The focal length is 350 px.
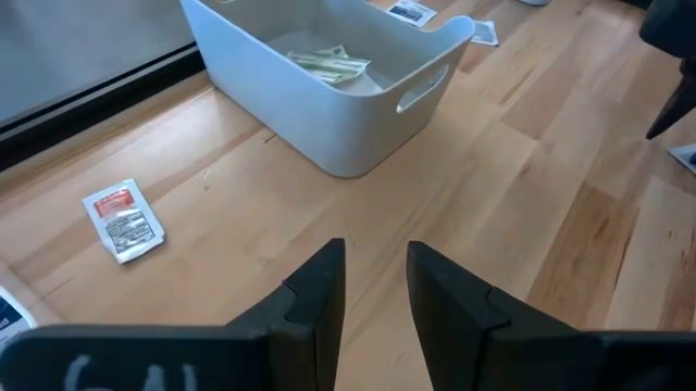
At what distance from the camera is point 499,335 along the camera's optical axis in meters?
0.056

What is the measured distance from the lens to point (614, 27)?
44.6cm

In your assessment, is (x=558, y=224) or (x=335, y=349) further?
(x=558, y=224)

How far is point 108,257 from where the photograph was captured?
207 millimetres

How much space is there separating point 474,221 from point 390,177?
67 millimetres

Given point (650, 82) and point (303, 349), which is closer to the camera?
point (303, 349)

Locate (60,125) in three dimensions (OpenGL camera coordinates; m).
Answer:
(-0.210, 0.053, -0.252)

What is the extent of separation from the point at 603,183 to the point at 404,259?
0.184 meters

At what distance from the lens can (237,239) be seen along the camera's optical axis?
8.76 inches

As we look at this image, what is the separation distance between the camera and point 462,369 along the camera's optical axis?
0.069 m

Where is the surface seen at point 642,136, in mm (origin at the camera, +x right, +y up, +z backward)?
(268, 57, -320)

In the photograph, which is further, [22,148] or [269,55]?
[22,148]

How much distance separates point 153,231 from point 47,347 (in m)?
0.209

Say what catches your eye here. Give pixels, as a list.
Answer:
- bin [325, 80]

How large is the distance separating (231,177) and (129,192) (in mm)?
66

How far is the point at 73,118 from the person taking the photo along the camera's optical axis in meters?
0.257

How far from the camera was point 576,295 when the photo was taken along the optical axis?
0.219 metres

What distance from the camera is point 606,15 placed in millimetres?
464
